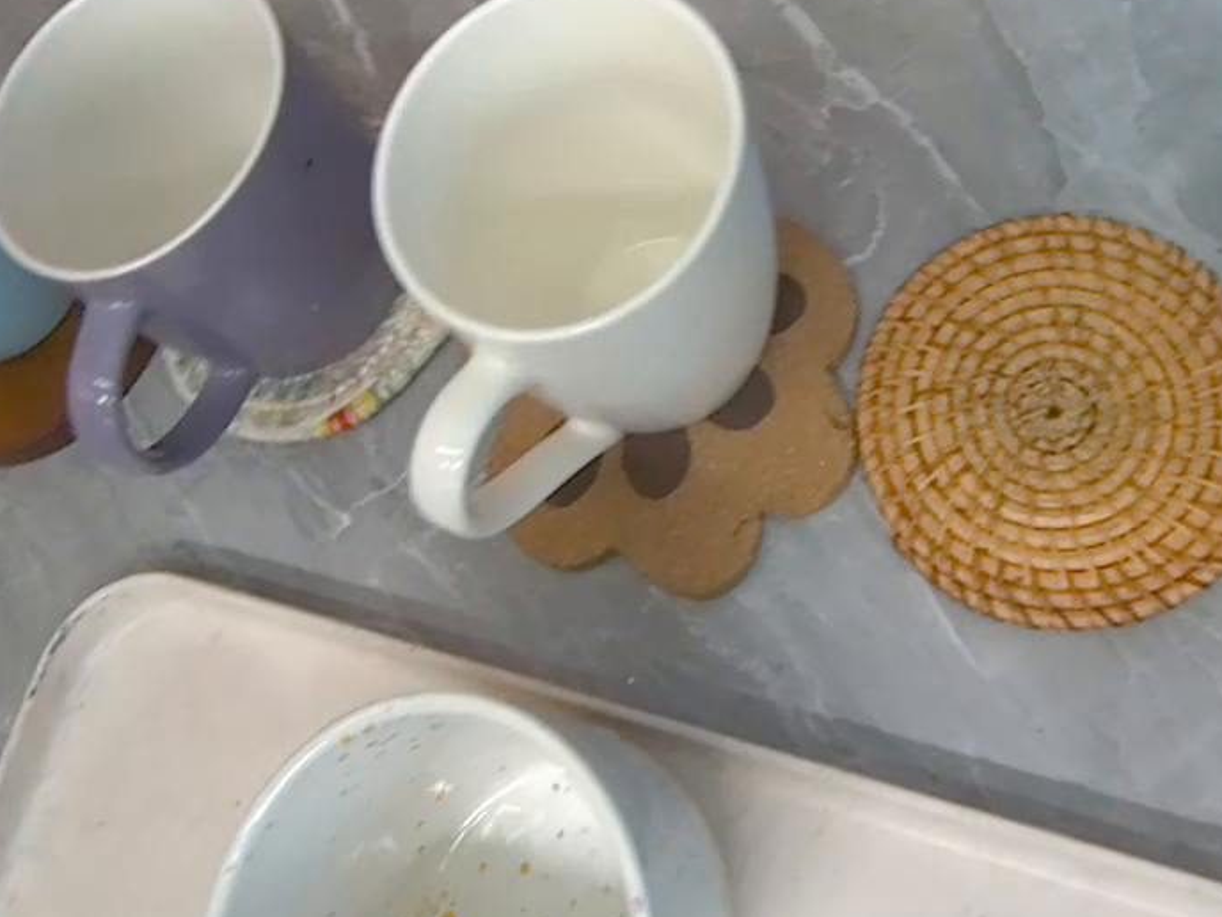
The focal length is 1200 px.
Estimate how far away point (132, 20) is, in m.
0.330
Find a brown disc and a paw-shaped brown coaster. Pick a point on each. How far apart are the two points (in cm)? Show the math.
Brown disc: at (1071, 441), depth ≈ 31.2 cm
Paw-shaped brown coaster: at (668, 507), depth ≈ 32.9 cm
Offset across the image ≈ 10.7 cm
Depth offset = 32.9 − 31.2 = 1.7 cm
Total distance = √(offset across the image² + depth offset²) = √(10.7² + 1.7²) = 10.8 cm
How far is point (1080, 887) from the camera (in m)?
0.278
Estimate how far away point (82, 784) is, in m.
0.344
